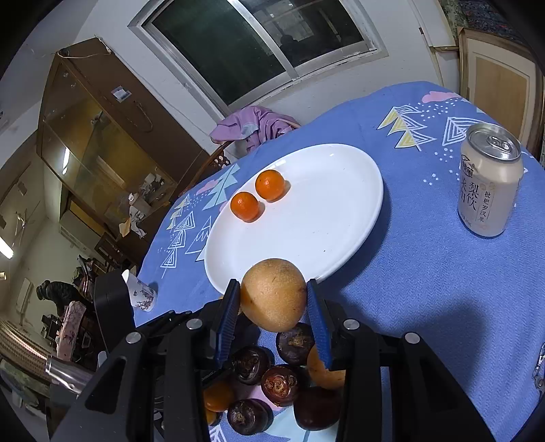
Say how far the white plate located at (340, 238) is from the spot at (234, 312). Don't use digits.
Fifteen centimetres
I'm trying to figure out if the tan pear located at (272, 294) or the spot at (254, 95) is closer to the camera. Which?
The tan pear located at (272, 294)
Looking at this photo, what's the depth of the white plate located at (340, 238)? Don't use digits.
Twenty-one centimetres
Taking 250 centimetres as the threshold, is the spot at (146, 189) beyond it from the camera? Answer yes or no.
No
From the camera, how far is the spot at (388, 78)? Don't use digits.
Eighty-two centimetres
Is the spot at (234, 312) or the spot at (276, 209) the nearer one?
The spot at (234, 312)
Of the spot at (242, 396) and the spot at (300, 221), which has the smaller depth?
The spot at (242, 396)
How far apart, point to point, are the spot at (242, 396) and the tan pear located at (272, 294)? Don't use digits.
Fifteen centimetres
